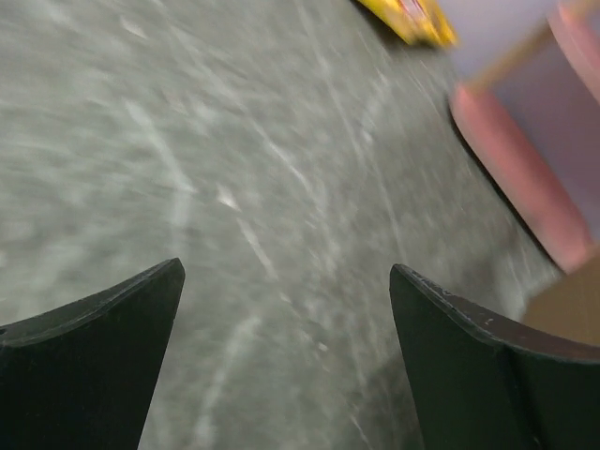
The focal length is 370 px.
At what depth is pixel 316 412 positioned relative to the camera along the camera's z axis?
0.308 m

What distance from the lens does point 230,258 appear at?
32.1 centimetres

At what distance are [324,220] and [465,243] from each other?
0.239 m

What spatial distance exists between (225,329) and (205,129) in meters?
0.191

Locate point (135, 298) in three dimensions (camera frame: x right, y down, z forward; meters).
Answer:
(-0.048, 0.021, 0.108)

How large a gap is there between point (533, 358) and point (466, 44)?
0.824 m

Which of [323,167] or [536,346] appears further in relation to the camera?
[323,167]

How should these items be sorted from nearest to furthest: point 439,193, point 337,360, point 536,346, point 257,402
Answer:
point 536,346 < point 257,402 < point 337,360 < point 439,193

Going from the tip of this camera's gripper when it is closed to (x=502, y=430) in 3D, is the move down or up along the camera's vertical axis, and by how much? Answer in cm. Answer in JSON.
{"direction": "down", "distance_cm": 2.2}

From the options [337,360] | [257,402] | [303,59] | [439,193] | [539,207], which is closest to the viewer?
[257,402]

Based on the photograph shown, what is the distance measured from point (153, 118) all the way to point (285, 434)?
29.4cm

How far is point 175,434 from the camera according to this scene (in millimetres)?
250

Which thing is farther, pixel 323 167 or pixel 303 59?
pixel 303 59

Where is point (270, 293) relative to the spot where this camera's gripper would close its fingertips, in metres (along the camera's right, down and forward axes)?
(-0.019, 0.042, 0.179)

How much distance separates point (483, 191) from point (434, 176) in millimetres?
116

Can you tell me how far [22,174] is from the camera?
0.262 metres

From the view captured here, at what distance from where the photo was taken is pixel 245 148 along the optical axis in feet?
1.229

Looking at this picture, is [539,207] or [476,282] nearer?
[476,282]

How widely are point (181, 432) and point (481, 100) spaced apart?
26.95 inches

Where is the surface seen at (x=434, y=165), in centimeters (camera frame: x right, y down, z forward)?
(20.3, -9.3, 54.8)

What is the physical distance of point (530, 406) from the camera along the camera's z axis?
0.197 ft

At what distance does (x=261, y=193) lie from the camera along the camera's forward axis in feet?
1.193

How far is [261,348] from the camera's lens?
304 millimetres

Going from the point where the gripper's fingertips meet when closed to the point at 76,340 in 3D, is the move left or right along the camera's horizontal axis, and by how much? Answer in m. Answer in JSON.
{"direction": "left", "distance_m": 0.043}

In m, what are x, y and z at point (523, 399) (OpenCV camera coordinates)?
(0.038, 0.029, 0.061)

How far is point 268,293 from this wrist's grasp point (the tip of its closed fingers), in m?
0.183

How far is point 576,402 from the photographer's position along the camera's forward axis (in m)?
0.052
